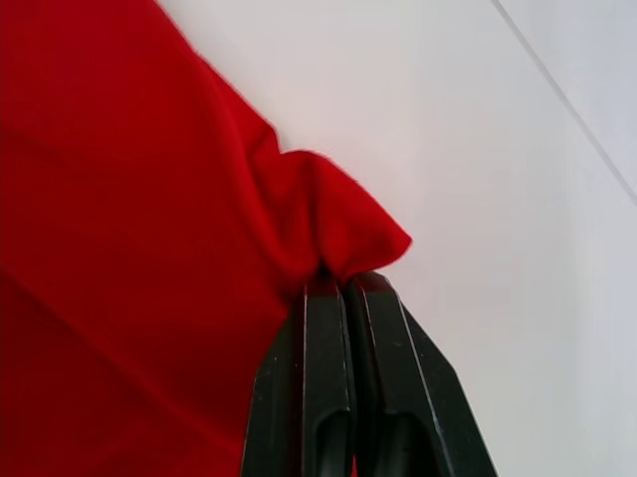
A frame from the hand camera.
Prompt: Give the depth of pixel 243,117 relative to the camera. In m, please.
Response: ~0.096 m

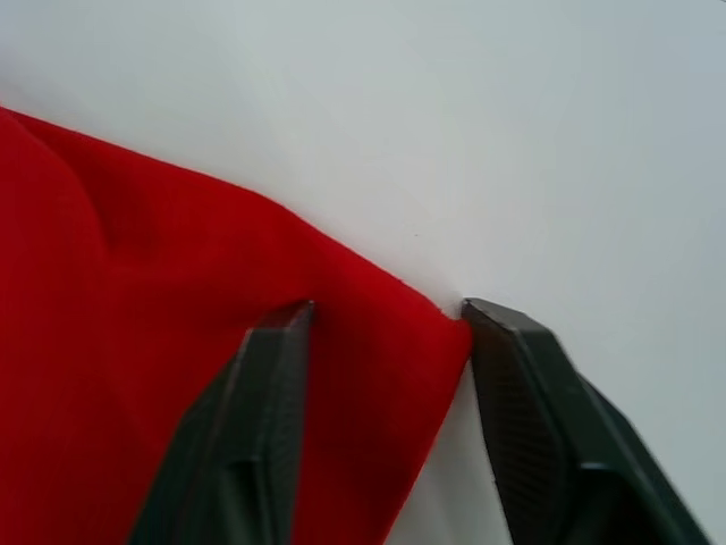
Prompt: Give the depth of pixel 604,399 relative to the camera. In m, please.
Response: ~0.065 m

